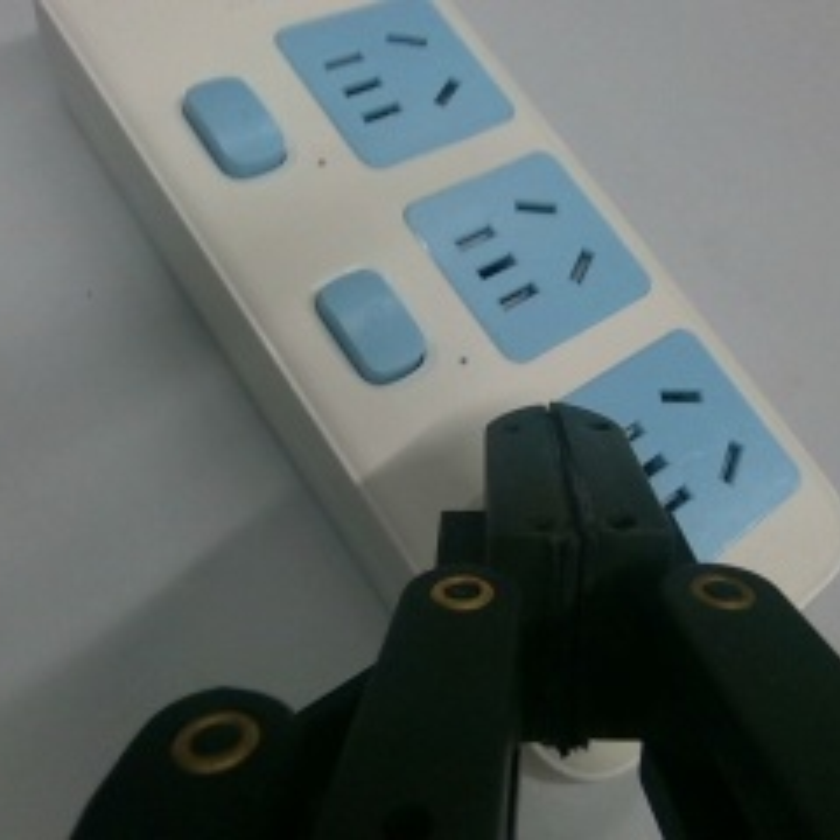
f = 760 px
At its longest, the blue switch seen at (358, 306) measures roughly 0.019 m.
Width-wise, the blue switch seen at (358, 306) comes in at 0.013 m.
